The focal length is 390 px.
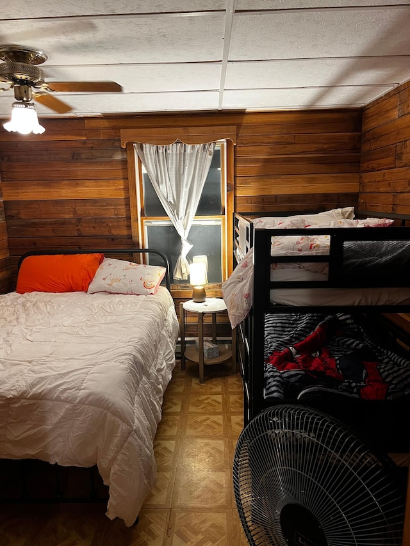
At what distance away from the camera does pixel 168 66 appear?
6.77ft

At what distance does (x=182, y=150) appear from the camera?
341cm

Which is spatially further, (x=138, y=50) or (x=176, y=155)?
(x=176, y=155)

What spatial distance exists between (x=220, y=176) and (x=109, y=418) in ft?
8.03

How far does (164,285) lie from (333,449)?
111 inches

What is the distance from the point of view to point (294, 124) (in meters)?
3.34

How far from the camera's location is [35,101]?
244 cm

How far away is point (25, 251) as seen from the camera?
12.1 ft

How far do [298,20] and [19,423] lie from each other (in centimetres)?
201

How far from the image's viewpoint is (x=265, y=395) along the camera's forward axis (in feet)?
6.11

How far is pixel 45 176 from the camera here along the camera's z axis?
3.55 m

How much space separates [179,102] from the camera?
292 centimetres

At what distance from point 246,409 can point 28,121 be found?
1.94 m

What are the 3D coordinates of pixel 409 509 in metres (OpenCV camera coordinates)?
(0.33, 0.38, 0.63)

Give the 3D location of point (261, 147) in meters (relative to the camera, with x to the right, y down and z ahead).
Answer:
(0.48, -1.08, 3.39)

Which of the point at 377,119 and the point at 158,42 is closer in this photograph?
the point at 158,42

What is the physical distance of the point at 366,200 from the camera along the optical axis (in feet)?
10.6

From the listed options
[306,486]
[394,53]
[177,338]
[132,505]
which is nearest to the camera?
[306,486]

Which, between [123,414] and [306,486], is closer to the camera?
[306,486]

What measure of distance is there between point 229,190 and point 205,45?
170 centimetres

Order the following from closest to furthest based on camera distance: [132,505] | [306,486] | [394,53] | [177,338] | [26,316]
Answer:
[306,486], [132,505], [394,53], [26,316], [177,338]

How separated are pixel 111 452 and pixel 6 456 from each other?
1.54 ft

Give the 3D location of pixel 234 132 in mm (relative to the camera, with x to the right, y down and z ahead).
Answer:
(246, -1190, 3316)
